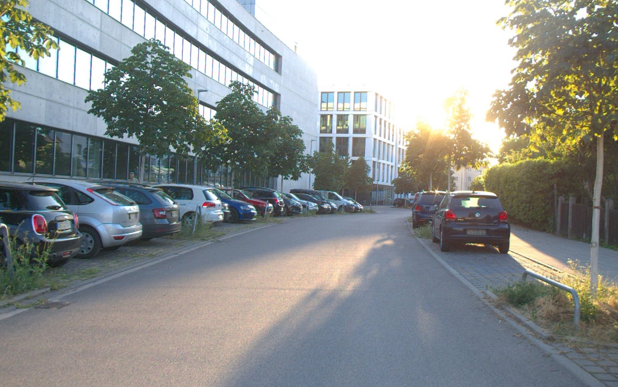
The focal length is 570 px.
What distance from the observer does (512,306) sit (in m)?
7.15

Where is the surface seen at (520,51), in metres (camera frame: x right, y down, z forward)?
(2.85, -1.82, 7.56)

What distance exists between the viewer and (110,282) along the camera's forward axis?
887cm

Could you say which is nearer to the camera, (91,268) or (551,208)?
(91,268)

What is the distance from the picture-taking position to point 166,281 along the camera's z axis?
9.07 m

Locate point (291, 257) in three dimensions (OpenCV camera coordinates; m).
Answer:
(-0.39, 1.33, 12.48)

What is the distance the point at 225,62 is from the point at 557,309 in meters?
37.7

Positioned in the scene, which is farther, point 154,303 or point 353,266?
point 353,266

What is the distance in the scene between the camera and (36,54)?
31.0ft

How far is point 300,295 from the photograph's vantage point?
8.02m

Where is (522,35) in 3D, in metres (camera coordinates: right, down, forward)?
(2.54, -1.79, 6.65)

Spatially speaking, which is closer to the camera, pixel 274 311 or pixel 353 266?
pixel 274 311

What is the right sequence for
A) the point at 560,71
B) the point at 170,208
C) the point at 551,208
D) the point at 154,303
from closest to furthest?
the point at 560,71, the point at 154,303, the point at 170,208, the point at 551,208

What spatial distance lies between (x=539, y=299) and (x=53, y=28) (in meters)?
8.32

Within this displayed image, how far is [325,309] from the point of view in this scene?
716 centimetres

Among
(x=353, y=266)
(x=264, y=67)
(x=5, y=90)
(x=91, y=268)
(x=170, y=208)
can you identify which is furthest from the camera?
(x=264, y=67)

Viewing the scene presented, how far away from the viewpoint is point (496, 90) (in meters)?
7.98

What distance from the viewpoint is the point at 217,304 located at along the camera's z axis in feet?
24.0

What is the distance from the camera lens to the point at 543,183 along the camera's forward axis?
67.3 feet

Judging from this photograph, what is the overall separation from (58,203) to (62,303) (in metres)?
2.72

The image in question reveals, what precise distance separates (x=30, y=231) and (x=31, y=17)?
3.12m

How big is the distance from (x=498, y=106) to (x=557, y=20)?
130 centimetres

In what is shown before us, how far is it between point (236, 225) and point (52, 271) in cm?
1422
